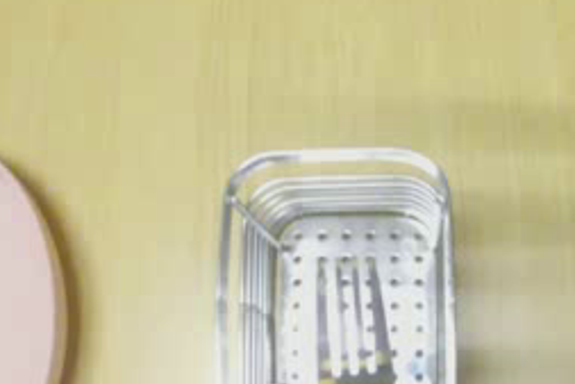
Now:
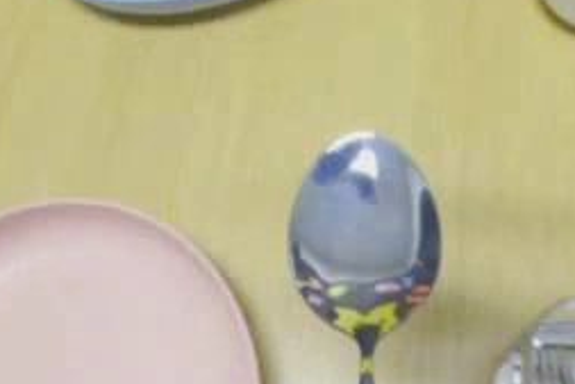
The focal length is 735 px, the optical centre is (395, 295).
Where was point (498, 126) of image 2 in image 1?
[286, 15]
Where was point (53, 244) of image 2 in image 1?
out of view
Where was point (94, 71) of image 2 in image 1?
out of view
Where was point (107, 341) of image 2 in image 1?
out of view
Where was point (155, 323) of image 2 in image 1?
out of view
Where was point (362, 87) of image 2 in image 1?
out of view
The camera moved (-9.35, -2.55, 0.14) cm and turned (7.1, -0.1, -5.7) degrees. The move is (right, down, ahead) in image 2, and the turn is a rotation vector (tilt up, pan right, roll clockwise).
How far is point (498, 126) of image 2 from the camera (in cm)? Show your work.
In image 1: (286, 15)
Lens distortion: too large to triangulate
Depth ≈ 36.5 cm
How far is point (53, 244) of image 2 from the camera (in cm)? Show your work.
In image 1: out of view, so can't triangulate
Depth ≈ 33.1 cm
